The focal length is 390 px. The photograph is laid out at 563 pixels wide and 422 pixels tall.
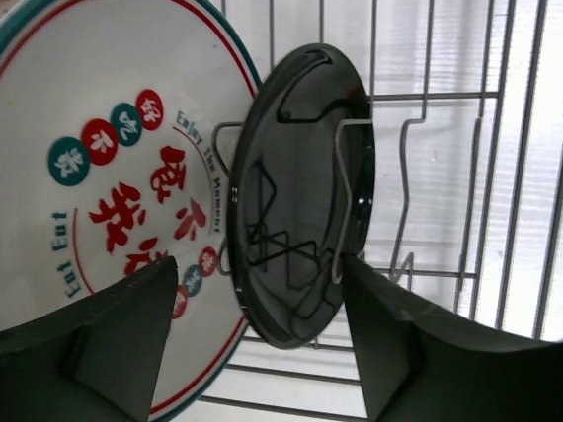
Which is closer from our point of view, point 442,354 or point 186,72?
point 442,354

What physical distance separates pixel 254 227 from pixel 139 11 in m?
0.097

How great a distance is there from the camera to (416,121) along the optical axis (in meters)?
0.250

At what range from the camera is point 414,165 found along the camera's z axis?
257mm

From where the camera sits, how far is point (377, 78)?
0.251 meters

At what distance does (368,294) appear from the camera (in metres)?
0.110

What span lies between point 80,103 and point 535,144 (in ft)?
0.825

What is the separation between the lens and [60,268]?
0.141 metres

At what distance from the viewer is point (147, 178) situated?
0.180 m

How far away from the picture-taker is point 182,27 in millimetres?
175

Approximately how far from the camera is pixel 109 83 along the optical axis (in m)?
0.153

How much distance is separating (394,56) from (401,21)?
21 mm

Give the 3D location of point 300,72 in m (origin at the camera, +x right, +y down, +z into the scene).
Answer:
(0.008, -0.057, 0.161)

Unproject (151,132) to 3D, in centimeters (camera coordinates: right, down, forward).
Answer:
(-6.1, -3.6, 17.9)

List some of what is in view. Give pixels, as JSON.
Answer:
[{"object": "glossy black plate", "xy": [300, 192]}]

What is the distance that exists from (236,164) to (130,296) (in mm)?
58

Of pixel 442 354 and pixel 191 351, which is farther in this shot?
pixel 191 351

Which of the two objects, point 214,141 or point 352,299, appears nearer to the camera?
point 352,299
